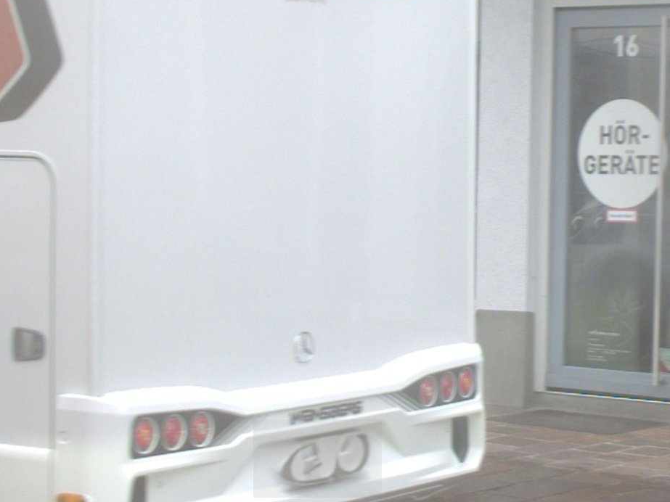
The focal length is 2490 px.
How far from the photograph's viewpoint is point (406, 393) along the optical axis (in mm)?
8321

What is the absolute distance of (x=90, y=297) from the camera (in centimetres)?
755

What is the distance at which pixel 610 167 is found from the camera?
13.8m

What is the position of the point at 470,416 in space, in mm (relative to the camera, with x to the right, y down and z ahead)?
(463, 565, 8545)

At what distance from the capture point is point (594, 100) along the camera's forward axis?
1387 centimetres

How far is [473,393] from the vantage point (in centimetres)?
857

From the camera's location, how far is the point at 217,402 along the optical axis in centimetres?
749

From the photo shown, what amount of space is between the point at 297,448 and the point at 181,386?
0.57 metres

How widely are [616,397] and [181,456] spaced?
6710 mm

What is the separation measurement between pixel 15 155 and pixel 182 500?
47.1 inches

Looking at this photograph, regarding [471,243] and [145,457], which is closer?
[145,457]

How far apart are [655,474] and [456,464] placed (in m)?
3.53

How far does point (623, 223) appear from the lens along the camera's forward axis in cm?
1457

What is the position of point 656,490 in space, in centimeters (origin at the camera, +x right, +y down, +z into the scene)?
(149, 111, 1155)

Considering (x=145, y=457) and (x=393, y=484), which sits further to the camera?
(x=393, y=484)

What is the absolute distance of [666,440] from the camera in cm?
1299

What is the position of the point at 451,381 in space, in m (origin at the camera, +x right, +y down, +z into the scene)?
(0.40, 0.44, 8.51)

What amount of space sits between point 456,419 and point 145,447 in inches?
56.8

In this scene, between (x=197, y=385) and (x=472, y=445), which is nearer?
(x=197, y=385)

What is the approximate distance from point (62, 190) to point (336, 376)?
1093 millimetres

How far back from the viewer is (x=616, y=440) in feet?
42.5
